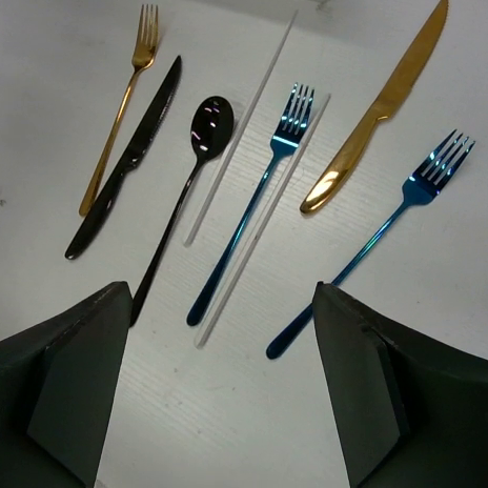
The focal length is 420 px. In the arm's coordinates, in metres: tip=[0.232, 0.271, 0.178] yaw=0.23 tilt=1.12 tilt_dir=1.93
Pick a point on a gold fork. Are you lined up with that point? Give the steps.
Gold fork: pixel (119, 112)
Spot straight below the gripper: (284, 317)
Gap right in the picture ≈ -0.147 m
Gap up in the picture ≈ 0.194 m
Picture right, in the arm's axes = (cos(yaw), sin(yaw)) = (cos(0.23), sin(0.23)) = (0.974, 0.228)
Picture up, in the arm's axes = (-sin(yaw), cos(yaw)) = (-0.228, 0.974)
Move = gap right · picture right + gap up · picture up = -0.147 · (0.974, 0.228) + 0.194 · (-0.228, 0.974) = (-0.187, 0.155) m
Target = tip + move = (0.232, 0.271) + (-0.187, 0.155) = (0.045, 0.426) m
Distance to move = √((-0.187)² + 0.155²) = 0.243 m
Lined up (within 0.02 m)? 0.243 ≥ 0.02, so no
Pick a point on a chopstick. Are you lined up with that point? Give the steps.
Chopstick: pixel (267, 218)
Spot straight below the gripper: (284, 317)
Gap right in the picture ≈ -0.009 m
Gap up in the picture ≈ 0.078 m
Picture right, in the arm's axes = (cos(yaw), sin(yaw)) = (cos(0.23), sin(0.23)) = (0.974, 0.228)
Picture up, in the arm's axes = (-sin(yaw), cos(yaw)) = (-0.228, 0.974)
Move = gap right · picture right + gap up · picture up = -0.009 · (0.974, 0.228) + 0.078 · (-0.228, 0.974) = (-0.027, 0.074) m
Target = tip + move = (0.232, 0.271) + (-0.027, 0.074) = (0.205, 0.345) m
Distance to move = √((-0.027)² + 0.074²) = 0.079 m
Lined up (within 0.02 m)? 0.079 ≥ 0.02, so no
